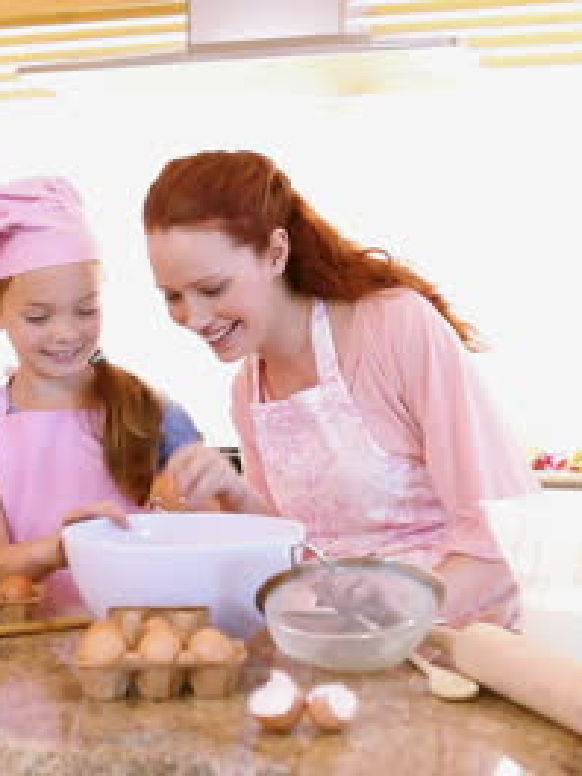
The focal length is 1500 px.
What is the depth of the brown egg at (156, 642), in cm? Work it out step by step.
Endpoints: (136, 646), (183, 646)
Physical size ≈ 3.8 cm
Apparent size = 183 − 136 = 47 px
Depth = focal length × physical size / apparent size = 1500 × 3.8 / 47 = 121.3 cm
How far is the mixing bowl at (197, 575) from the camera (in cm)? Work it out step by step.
Endpoints: (61, 534), (300, 552)
Physical size ≈ 21.9 cm
Apparent size = √((300 − 61)² + (552 − 534)²) = 240 px
Depth = focal length × physical size / apparent size = 1500 × 21.9 / 240 = 136.9 cm
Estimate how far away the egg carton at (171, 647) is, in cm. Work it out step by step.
Endpoints: (72, 656), (247, 655)
Physical size ≈ 14.4 cm
Apparent size = √((247 − 72)² + (656 − 655)²) = 175 px
Depth = focal length × physical size / apparent size = 1500 × 14.4 / 175 = 123.4 cm
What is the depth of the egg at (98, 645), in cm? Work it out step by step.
Endpoints: (76, 648), (128, 648)
Physical size ≈ 4.3 cm
Apparent size = 128 − 76 = 52 px
Depth = focal length × physical size / apparent size = 1500 × 4.3 / 52 = 124.0 cm
